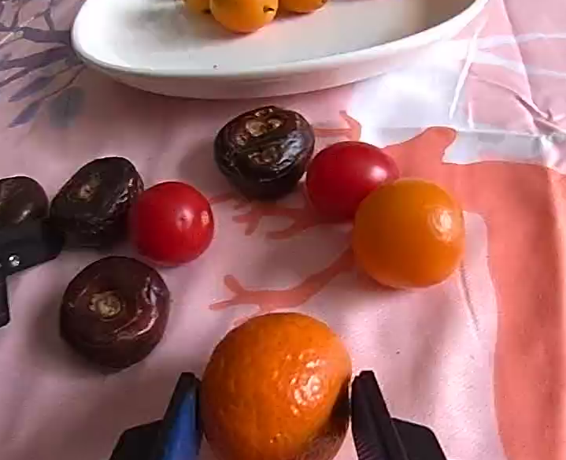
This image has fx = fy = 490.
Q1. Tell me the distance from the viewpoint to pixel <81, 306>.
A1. 154 mm

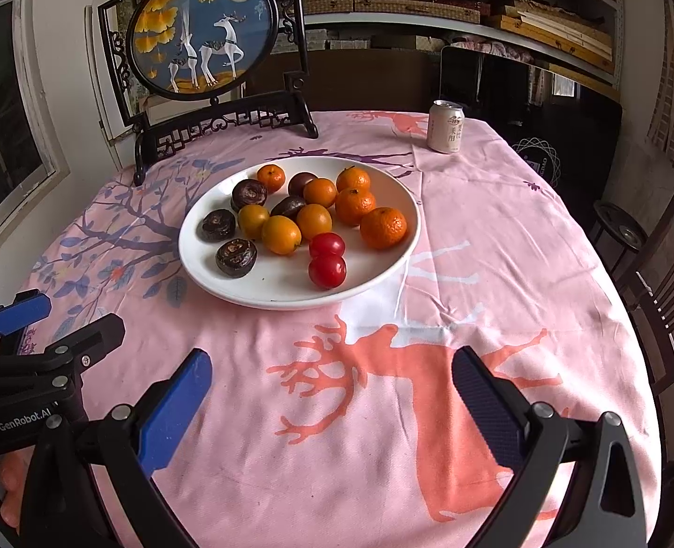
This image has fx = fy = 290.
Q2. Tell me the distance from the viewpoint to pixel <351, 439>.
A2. 174 mm

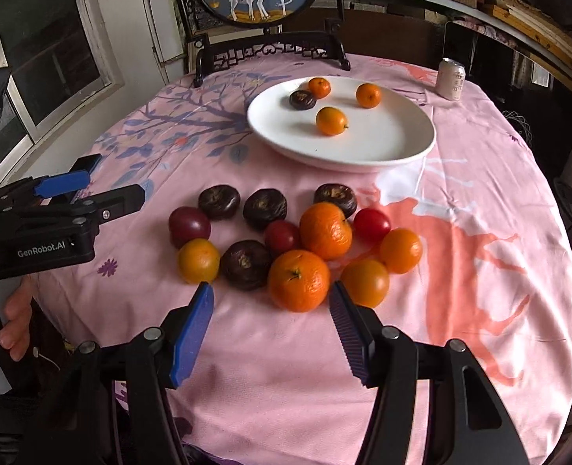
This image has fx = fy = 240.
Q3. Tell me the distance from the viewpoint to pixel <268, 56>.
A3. 586 mm

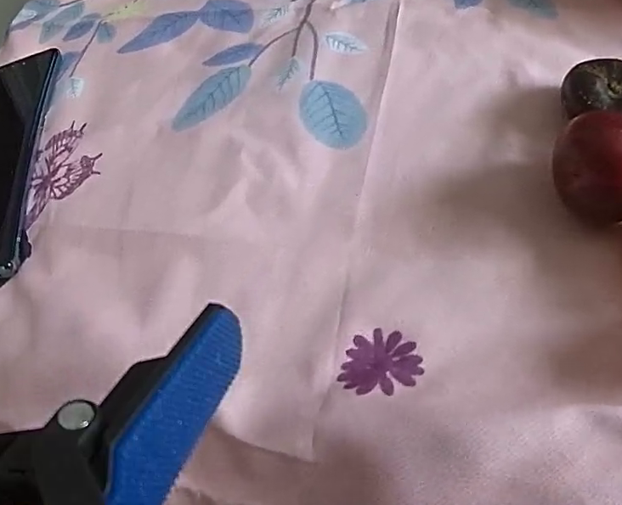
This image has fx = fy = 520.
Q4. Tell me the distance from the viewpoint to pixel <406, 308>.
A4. 174 mm

